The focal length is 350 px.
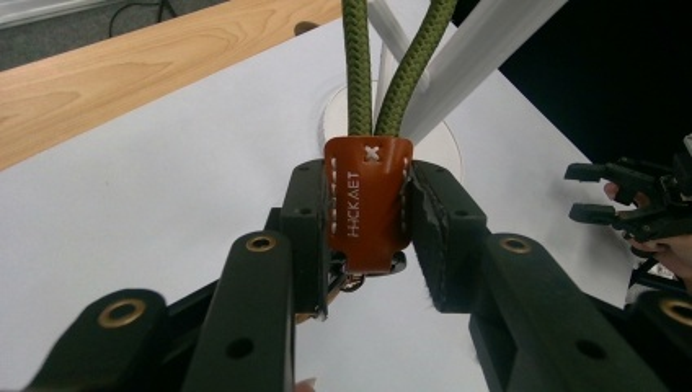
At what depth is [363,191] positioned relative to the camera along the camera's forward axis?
9.9cm

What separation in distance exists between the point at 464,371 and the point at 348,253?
0.876 feet

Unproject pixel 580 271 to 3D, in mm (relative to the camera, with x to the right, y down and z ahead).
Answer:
(285, 93, 423)

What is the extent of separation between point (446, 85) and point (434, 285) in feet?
0.300

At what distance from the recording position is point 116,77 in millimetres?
310

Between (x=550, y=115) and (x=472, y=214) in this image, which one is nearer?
(x=472, y=214)

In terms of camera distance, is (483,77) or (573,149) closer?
(483,77)

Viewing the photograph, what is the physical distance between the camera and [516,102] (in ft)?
1.731

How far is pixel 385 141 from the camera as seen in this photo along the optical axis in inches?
3.90

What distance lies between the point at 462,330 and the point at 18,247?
0.340 meters

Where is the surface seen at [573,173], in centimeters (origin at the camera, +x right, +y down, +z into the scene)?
(29.3, -2.7, 44.8)

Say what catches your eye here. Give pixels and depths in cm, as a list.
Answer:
- brown leather tag (368,196): 10.0 cm

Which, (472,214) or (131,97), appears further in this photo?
(131,97)

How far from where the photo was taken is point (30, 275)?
21.5 centimetres

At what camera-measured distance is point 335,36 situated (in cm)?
42.1

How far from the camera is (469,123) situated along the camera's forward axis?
455mm

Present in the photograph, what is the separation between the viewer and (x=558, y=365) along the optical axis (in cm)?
4.8

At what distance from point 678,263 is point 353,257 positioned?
0.511 meters
